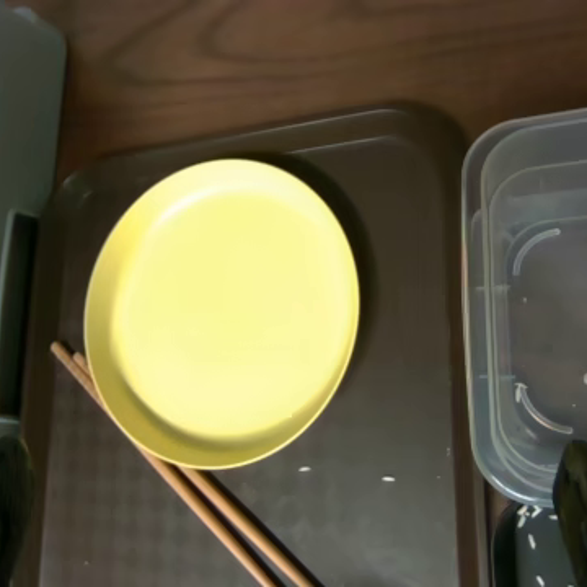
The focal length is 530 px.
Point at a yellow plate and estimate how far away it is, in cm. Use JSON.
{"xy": [224, 299], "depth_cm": 33.5}
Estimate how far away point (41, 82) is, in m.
0.41
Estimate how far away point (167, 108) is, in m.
0.39
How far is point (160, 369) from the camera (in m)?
0.34
